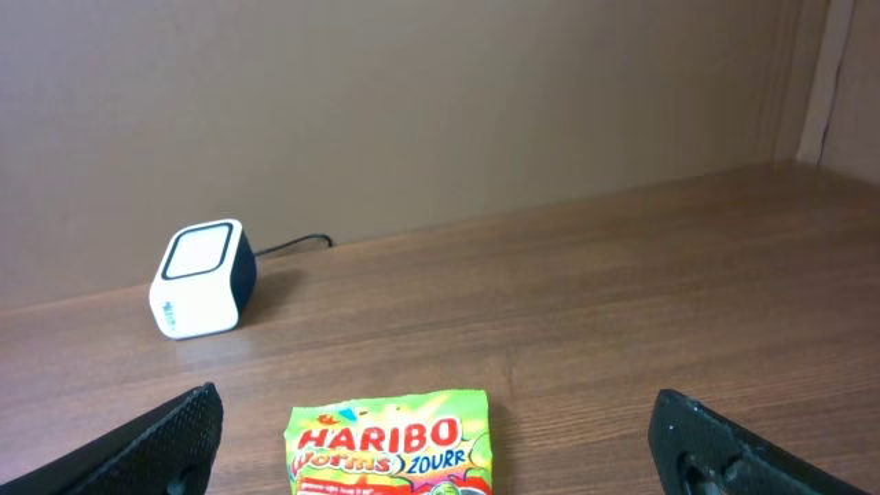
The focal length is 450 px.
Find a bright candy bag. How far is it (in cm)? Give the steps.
Position in the image: (395, 446)
Opposite edges: (286, 442), (490, 442)
Size in pixels = 490 - 286 = 204 px
Real size ≈ 13.1 cm
Depth = focal length * real size / size in pixels = 450 * 13.1 / 204 = 28.9 cm
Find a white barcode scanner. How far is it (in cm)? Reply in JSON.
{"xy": [206, 275], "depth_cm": 47.6}
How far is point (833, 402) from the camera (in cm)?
28.3
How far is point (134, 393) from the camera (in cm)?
41.8
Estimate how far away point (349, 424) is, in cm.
30.4
